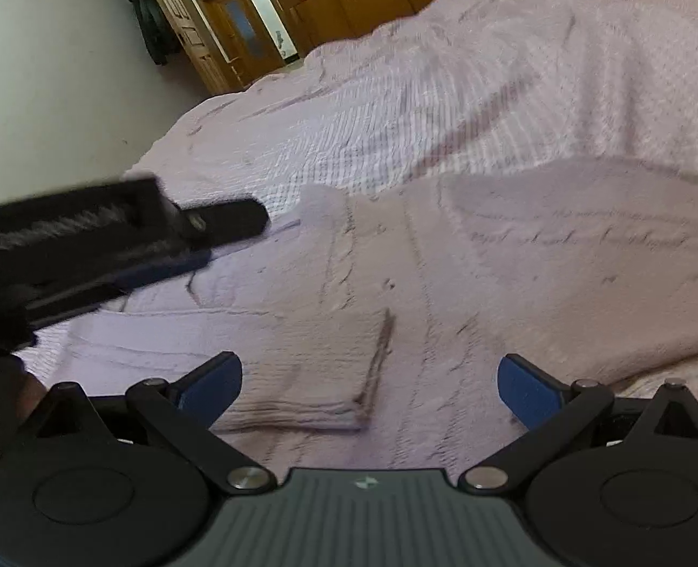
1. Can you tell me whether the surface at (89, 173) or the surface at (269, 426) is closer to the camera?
The surface at (269, 426)
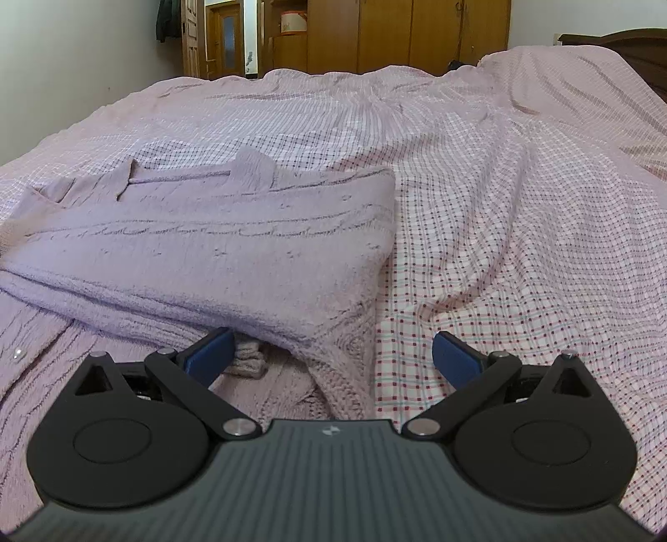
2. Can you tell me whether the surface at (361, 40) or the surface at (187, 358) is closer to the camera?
The surface at (187, 358)
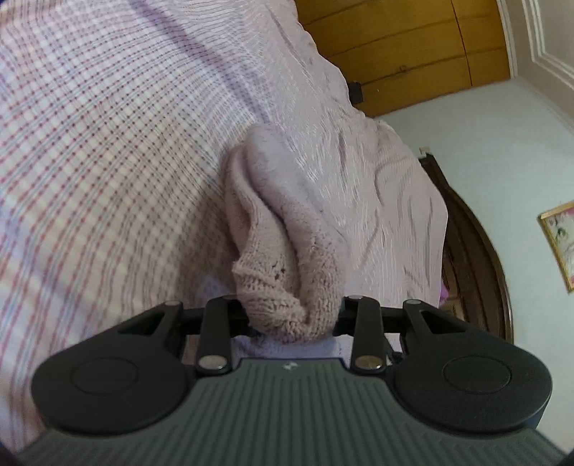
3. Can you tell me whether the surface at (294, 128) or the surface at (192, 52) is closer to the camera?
The surface at (192, 52)
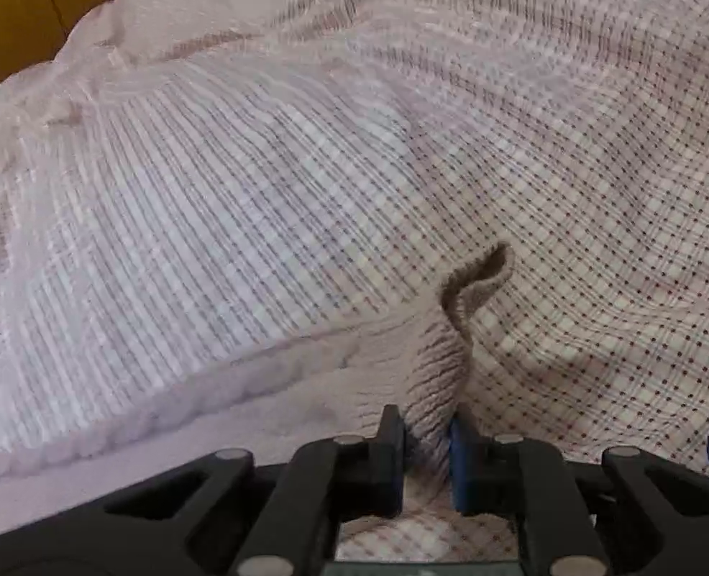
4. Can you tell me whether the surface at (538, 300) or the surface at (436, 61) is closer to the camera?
The surface at (538, 300)
